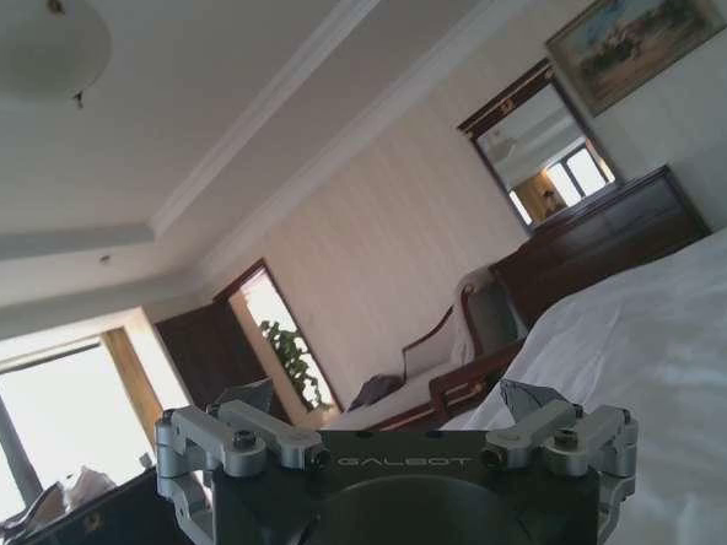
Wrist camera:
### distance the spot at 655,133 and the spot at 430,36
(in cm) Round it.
Somewhere around 161 cm.

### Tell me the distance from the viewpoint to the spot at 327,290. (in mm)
About 4467 mm.

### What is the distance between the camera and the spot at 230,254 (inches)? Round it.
I'd say 196 in.

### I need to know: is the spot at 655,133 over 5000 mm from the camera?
No

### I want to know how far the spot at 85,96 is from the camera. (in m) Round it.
The depth is 2.38 m.

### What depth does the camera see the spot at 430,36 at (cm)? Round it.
Around 337 cm.

